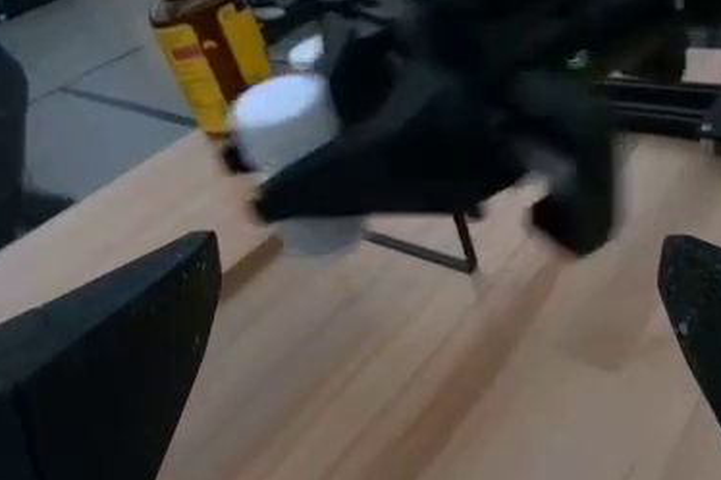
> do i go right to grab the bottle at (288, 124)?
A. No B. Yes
A
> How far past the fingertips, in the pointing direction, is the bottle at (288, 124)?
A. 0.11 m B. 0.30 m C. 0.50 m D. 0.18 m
A
